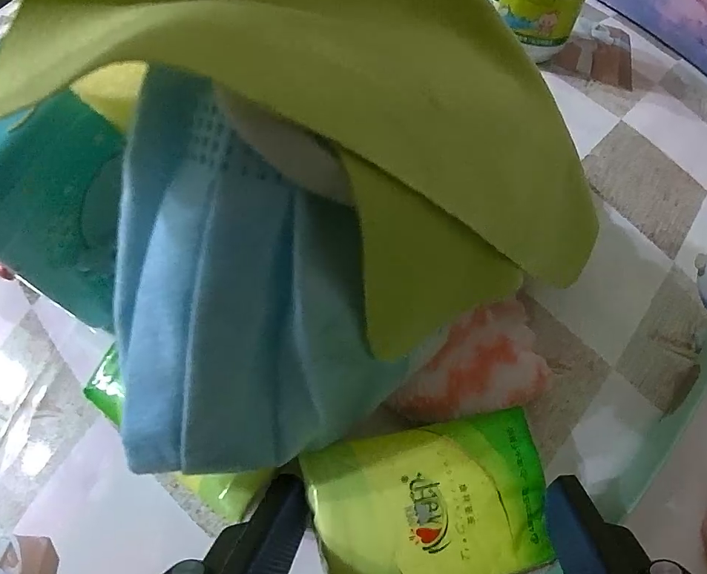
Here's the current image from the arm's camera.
[request] At which pixel can you see a green tissue pack, and how far away, in centimeters?
[reply] [432, 510], 10.3 centimeters
[request] I need to know: is the spot at [107, 537] over 20 centimeters from the camera?
[reply] nope
[request] i need the depth for the spot at [255, 294]
(Unit: centimeters)
[reply] 7.1 centimeters
